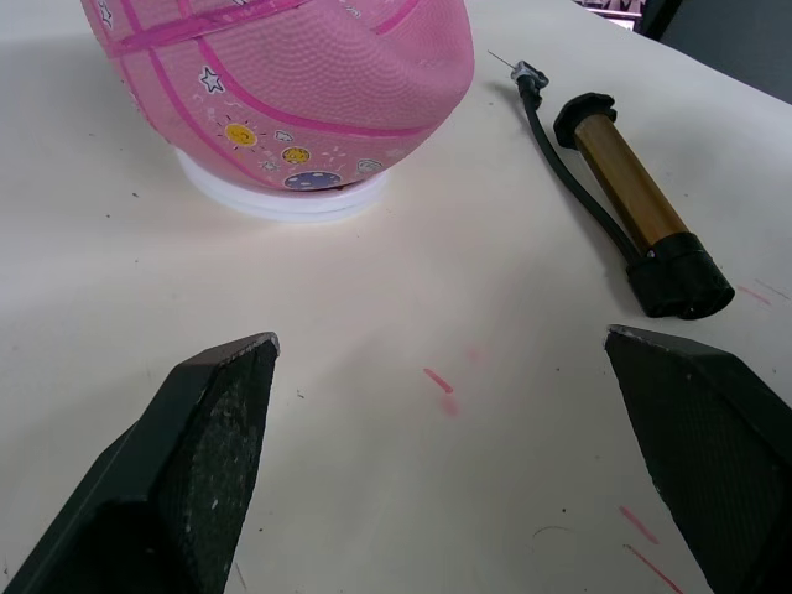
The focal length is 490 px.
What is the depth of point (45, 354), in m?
0.155
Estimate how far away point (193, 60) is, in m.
0.150
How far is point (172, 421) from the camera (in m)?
0.063
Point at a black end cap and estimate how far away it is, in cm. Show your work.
Position in the image: (592, 104)
Endpoints: (556, 136), (610, 97)
Span in pixels = √((610 - 556)² + (136 - 97)²) = 67 px
Real span ≈ 4.6 cm
Depth = focal length · real span / span in pixels = 490 · 4.6 / 67 = 33.6 cm
